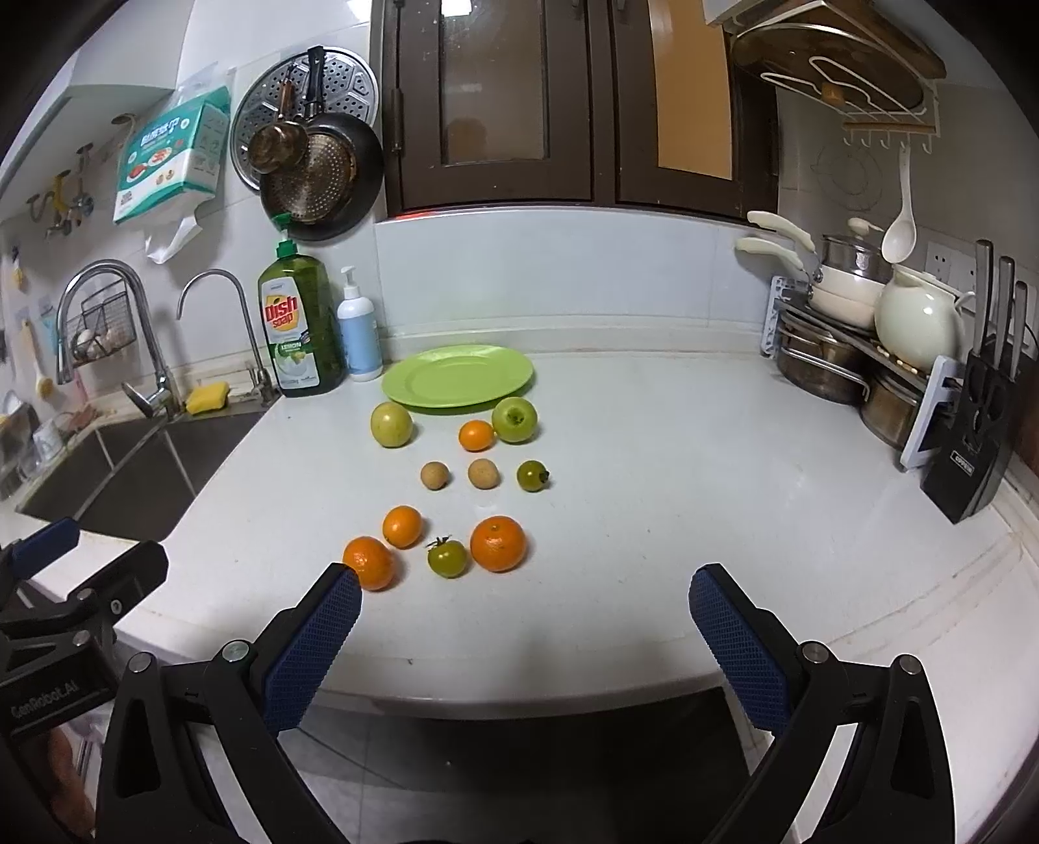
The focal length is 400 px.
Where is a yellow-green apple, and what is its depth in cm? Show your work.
Position in the image: (391, 424)
Endpoints: (380, 404), (402, 447)
Apparent size = sqrt((402 - 380)^2 + (447 - 404)^2) = 48 px
Physical size: about 5.5 cm
Distance = focal length * physical size / apparent size = 400 * 5.5 / 48 = 45.8 cm
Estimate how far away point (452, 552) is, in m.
0.284
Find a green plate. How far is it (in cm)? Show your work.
Position in the image: (458, 377)
Endpoints: (381, 387), (534, 371)
Apparent size = sqrt((534 - 381)^2 + (387 - 371)^2) = 154 px
Physical size: about 22.2 cm
Distance = focal length * physical size / apparent size = 400 * 22.2 / 154 = 57.7 cm
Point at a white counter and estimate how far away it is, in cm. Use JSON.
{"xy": [650, 494], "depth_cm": 36.8}
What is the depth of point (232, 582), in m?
0.271
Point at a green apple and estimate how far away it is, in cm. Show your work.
Position in the image: (515, 419)
Endpoints: (491, 420), (538, 420)
Apparent size = 538 - 491 = 47 px
Physical size: about 5.0 cm
Distance = focal length * physical size / apparent size = 400 * 5.0 / 47 = 42.6 cm
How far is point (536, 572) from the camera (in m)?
0.296
